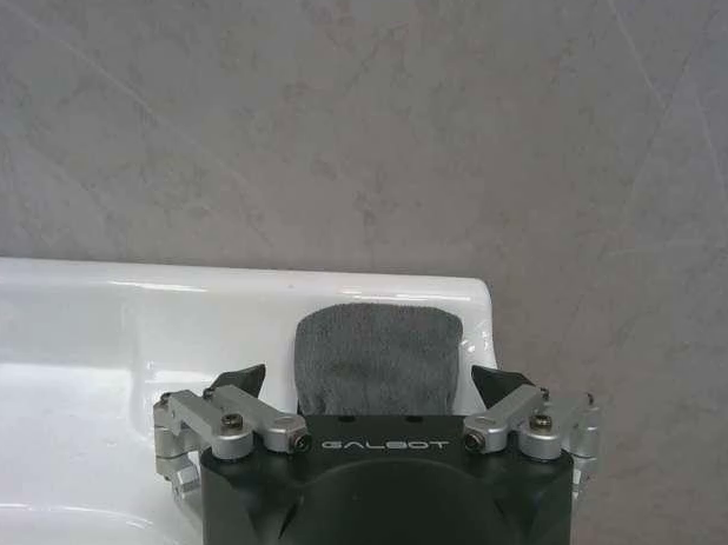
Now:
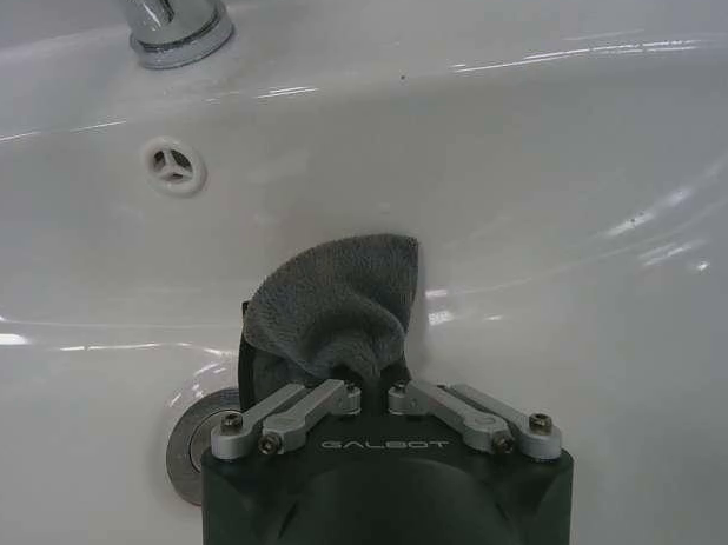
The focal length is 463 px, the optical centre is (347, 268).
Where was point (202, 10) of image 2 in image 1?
out of view
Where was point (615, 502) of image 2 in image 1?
out of view
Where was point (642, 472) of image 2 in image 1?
out of view
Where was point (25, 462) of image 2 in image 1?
out of view
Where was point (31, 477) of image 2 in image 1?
out of view
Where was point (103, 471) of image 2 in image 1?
out of view
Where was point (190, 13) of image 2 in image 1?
out of view
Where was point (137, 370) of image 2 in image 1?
out of view
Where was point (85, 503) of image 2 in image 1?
out of view
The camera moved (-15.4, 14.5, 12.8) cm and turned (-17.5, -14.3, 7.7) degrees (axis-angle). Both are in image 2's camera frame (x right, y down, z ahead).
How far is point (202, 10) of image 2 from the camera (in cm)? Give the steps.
In image 1: out of view, so can't triangulate
Depth by eye: about 21.2 cm
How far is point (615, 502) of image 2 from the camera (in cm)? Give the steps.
In image 1: out of view, so can't triangulate
Depth by eye: about 20.8 cm
